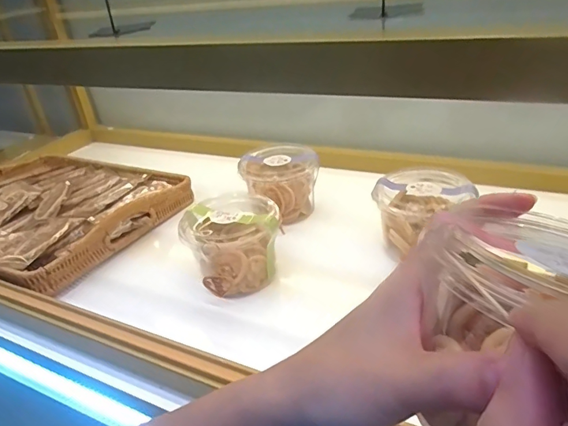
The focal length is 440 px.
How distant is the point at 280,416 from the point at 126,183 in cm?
62.5

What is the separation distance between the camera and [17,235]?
0.656 m

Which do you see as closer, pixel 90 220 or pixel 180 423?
pixel 180 423

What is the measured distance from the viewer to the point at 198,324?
2.310 feet

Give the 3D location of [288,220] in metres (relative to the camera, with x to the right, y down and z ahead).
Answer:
(0.006, 0.012, 0.646)

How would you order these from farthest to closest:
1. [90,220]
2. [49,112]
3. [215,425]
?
[49,112], [90,220], [215,425]

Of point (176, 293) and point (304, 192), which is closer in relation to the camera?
point (304, 192)

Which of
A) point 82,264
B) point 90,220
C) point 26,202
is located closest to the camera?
point 82,264

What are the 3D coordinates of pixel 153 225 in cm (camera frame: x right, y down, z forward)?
(-19.9, 1.9, 67.7)

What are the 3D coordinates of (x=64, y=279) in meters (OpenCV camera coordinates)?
(-0.277, 0.084, 0.562)

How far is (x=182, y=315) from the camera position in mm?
705

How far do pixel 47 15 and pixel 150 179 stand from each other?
493mm

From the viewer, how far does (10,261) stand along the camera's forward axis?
22.07 inches

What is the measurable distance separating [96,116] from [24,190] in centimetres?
39.1

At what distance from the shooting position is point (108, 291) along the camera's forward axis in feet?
2.033

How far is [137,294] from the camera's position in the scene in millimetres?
656

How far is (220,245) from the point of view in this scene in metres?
0.475

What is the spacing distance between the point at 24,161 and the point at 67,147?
14.6 centimetres

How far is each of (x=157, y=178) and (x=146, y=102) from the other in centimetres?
44.0

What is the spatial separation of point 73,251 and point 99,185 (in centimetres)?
22.8

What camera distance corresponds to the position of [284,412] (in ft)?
0.684

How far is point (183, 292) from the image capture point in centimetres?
71.0
